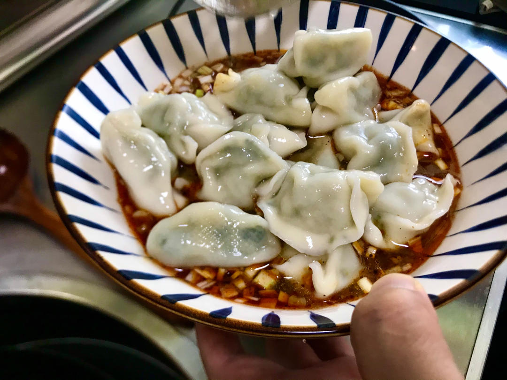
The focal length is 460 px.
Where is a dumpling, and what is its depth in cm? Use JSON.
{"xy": [211, 238], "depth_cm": 20.2}
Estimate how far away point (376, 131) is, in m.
0.233
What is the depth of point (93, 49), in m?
0.302
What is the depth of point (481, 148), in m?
0.217
